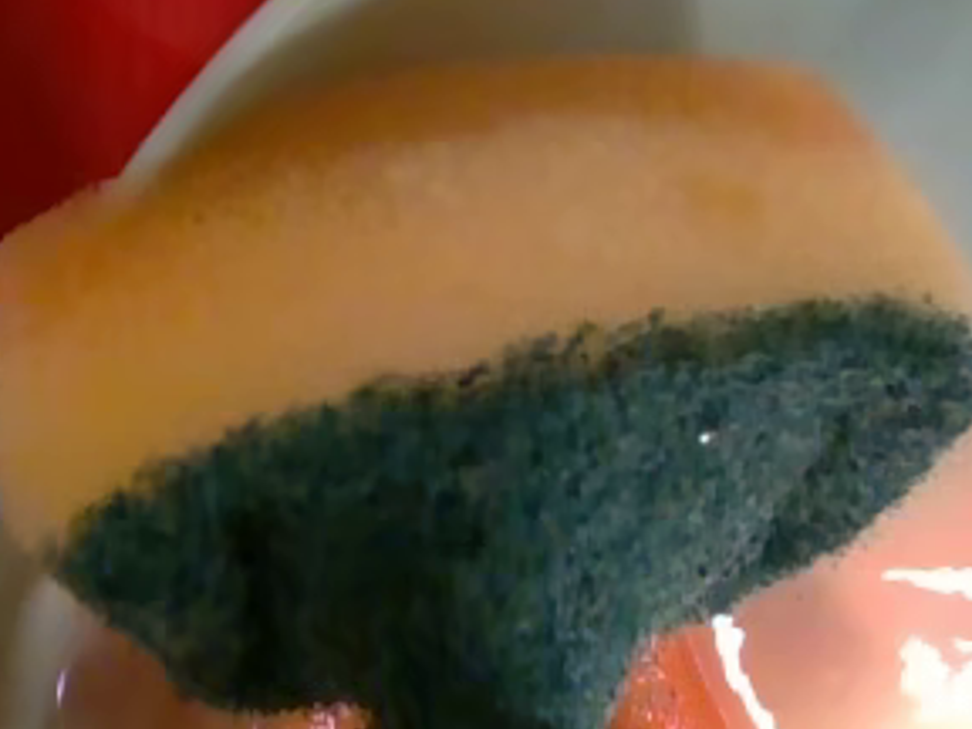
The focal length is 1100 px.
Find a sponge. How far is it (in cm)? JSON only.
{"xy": [494, 366], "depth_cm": 6.7}
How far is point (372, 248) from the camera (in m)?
0.07
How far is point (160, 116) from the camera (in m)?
0.08
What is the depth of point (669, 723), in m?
0.10
